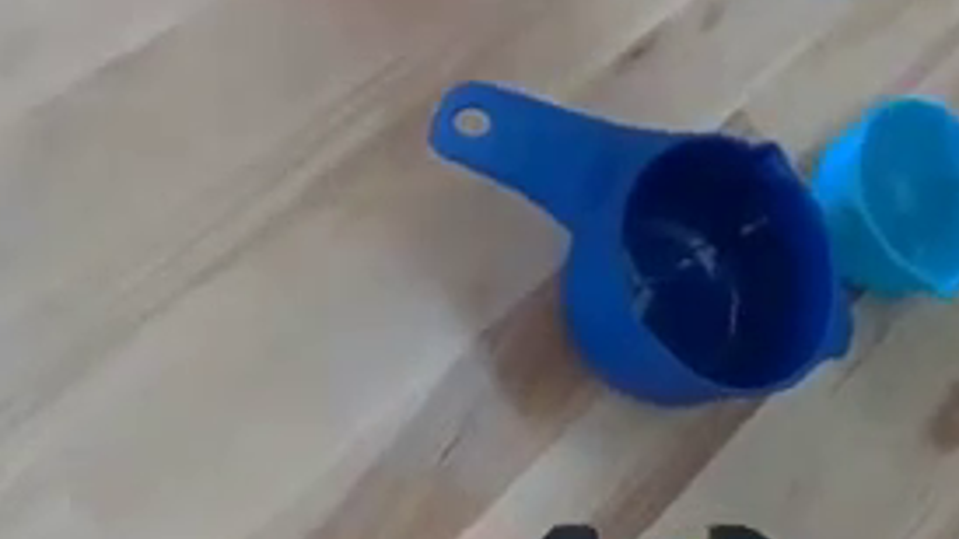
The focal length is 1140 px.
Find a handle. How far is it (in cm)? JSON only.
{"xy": [565, 159], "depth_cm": 34.2}
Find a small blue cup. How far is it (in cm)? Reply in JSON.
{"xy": [698, 274], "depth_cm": 41.0}
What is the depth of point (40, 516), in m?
0.309
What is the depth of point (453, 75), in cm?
38.9
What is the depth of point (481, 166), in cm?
33.7
